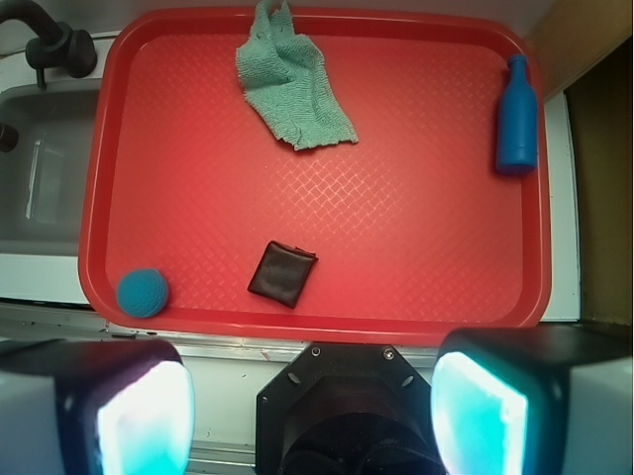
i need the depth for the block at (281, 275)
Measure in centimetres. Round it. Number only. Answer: 28
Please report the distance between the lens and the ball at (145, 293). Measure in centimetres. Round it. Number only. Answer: 27
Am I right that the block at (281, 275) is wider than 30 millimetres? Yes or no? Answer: yes
